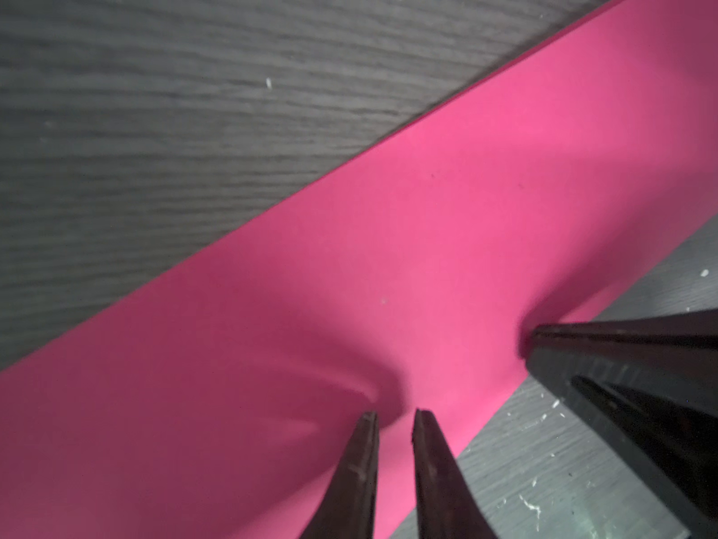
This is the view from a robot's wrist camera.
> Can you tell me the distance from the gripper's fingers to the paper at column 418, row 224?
6.1 centimeters
